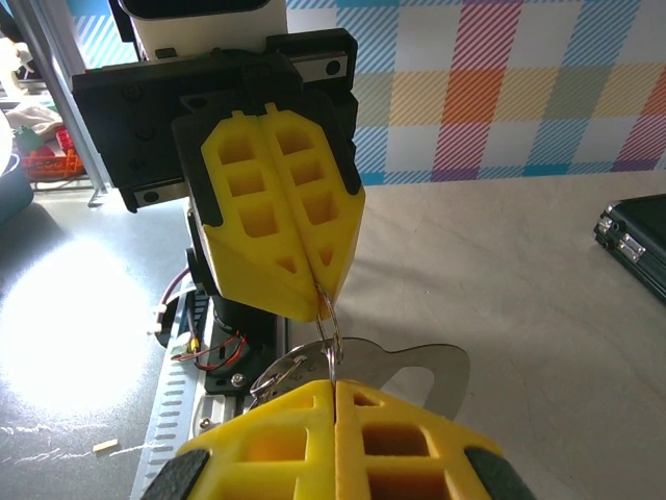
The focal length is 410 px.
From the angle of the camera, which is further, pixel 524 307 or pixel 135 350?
pixel 524 307

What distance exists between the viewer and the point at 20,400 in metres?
0.398

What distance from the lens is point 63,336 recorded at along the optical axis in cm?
45.5

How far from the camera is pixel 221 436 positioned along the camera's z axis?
68mm

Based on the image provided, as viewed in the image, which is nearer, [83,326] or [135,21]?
[135,21]

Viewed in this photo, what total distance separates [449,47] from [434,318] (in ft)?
1.318

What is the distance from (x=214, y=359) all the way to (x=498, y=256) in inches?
15.06

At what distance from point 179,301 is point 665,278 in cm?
57.1

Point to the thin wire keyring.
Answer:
(331, 326)

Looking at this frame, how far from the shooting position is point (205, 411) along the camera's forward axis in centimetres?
38.9

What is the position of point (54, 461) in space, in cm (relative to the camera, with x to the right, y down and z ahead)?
(-24.0, 18.5, 35.6)

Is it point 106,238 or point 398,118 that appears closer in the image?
point 106,238

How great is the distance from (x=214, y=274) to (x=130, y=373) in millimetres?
364

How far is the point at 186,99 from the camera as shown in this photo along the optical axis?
5.22 inches

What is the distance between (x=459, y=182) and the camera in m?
0.681

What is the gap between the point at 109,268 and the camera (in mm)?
536

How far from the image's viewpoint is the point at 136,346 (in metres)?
0.446

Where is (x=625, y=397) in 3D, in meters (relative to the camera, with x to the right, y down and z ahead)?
(0.292, 0.143, 0.396)
